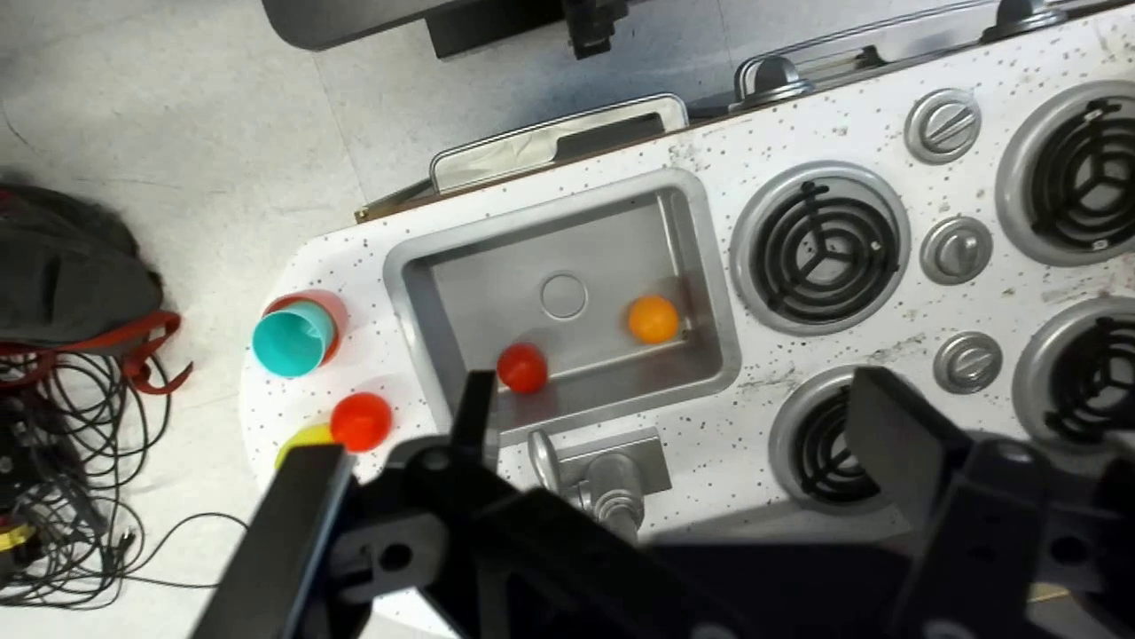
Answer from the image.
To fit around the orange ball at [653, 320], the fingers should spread 4.5cm.
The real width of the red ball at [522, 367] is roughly 4.4cm.
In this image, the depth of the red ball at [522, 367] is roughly 55.9cm.
